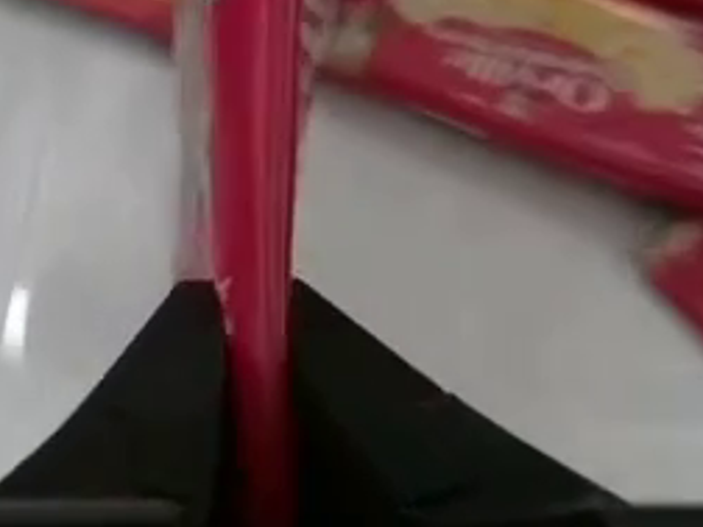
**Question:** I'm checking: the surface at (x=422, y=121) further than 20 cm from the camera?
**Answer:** Yes.

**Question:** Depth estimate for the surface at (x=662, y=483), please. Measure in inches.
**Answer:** Its depth is about 10 in.

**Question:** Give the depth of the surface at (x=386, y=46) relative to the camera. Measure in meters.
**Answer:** That's 0.31 m.

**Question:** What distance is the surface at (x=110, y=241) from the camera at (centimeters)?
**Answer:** Close to 26 cm.

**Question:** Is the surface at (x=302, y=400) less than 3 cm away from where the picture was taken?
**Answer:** No.

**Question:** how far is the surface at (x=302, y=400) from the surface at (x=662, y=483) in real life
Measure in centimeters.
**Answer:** Around 20 cm.

